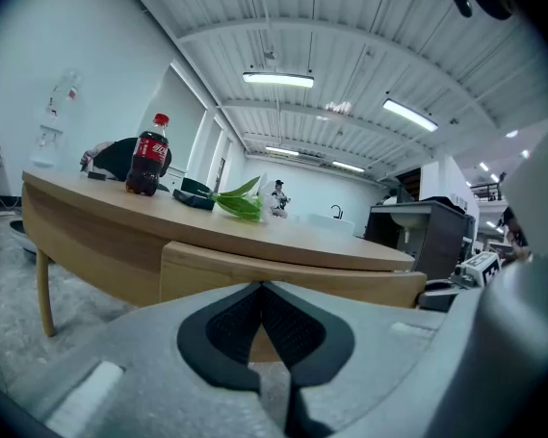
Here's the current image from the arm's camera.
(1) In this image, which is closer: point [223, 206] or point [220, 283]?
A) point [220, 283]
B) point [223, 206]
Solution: A) point [220, 283]
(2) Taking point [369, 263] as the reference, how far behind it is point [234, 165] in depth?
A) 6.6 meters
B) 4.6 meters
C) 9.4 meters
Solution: B) 4.6 meters
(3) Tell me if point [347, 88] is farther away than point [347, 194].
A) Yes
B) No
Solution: B) No
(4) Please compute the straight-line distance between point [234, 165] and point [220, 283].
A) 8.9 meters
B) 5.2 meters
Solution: B) 5.2 meters
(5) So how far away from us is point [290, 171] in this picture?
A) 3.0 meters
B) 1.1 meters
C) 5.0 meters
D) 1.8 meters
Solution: C) 5.0 meters
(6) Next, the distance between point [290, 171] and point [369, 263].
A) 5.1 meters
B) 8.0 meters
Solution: A) 5.1 meters
